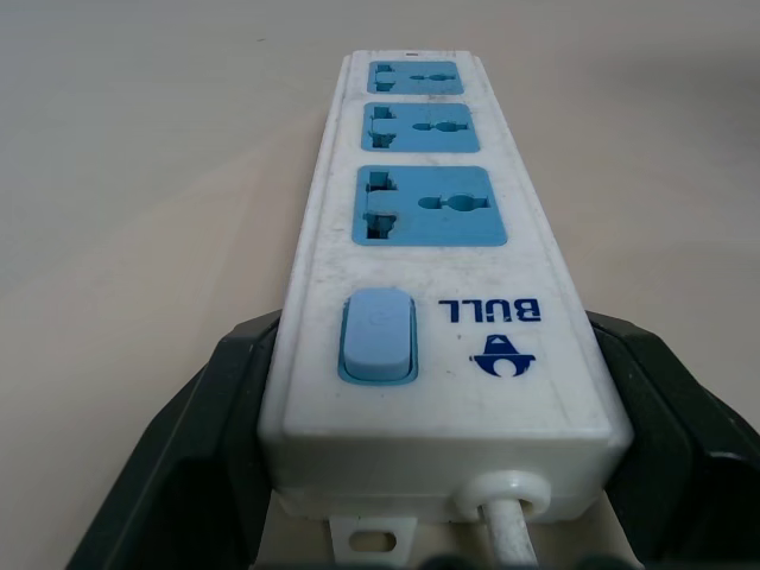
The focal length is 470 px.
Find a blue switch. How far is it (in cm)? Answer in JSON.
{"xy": [378, 335], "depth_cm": 7.6}
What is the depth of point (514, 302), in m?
0.085
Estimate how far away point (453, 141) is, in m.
0.134
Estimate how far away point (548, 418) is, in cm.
6.9
